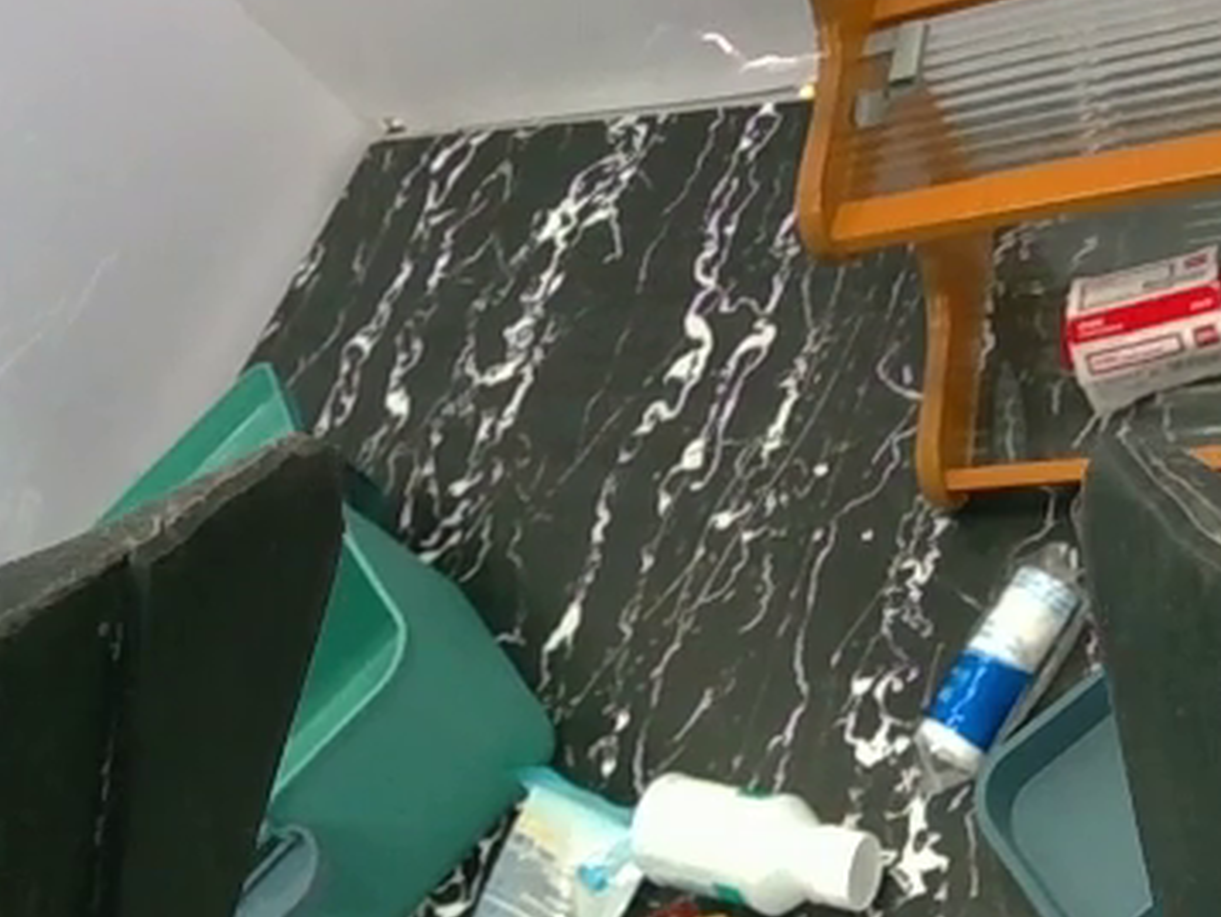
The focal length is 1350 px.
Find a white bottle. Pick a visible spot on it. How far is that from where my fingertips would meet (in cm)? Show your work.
Where the fingertips would meet: pixel (708, 459), depth ≈ 14.9 cm
White bottle: pixel (730, 843), depth ≈ 53.2 cm
Ahead = object depth - fingertip depth = 53.2 - 14.9 = 38.3 cm
Right of the fingertips ≈ -1.3 cm
Down from the fingertips ≈ 19.6 cm
Straight-line distance = sqrt(ahead^2 + right^2 + down^2) = sqrt(38.3^2 + (-1.3)^2 + 19.6^2) = 43.0 cm
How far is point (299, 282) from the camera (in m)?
0.995
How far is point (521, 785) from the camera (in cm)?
62.6
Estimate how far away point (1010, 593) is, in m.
0.553
